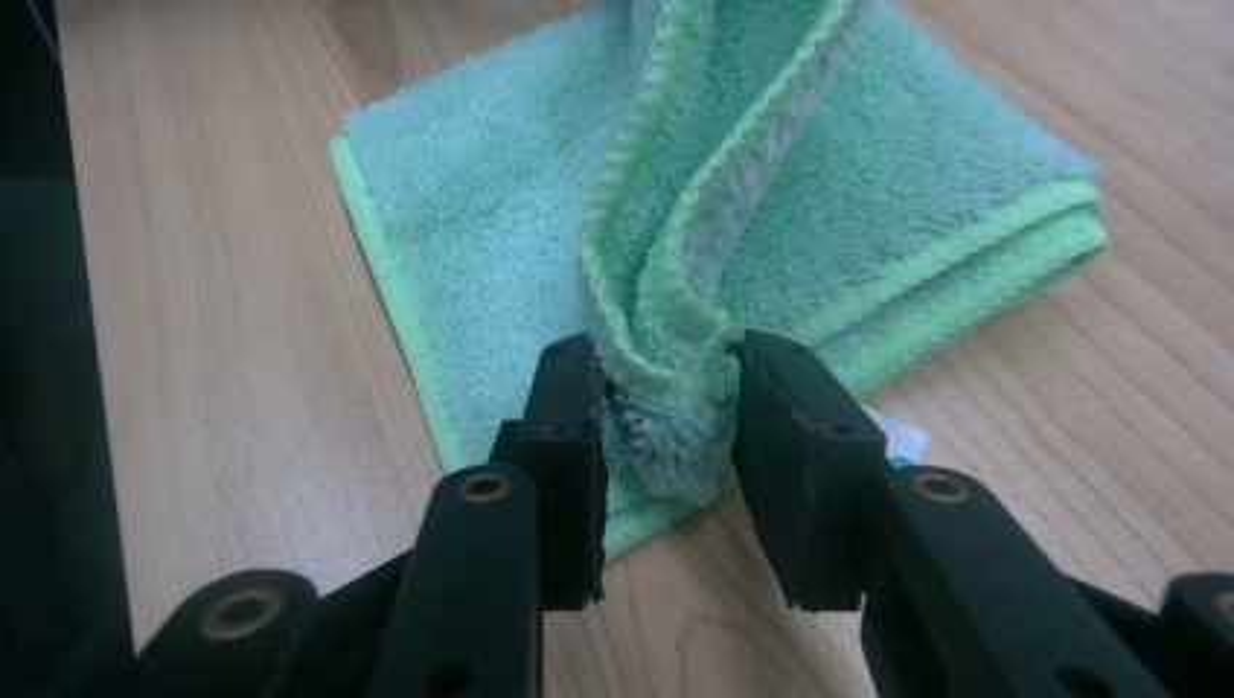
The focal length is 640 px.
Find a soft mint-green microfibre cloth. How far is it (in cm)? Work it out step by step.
Location: (906, 213)
Endpoints: (410, 367), (997, 96)
Span in the image = √((997 - 410)² + (367 - 96)²) = 647 px
True span ≈ 13.2 cm
Distance from the camera = focal length · true span / span in the image = 640 · 13.2 / 647 = 13.1 cm
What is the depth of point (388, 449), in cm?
13.5
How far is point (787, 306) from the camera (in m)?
0.103
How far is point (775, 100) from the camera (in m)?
0.101
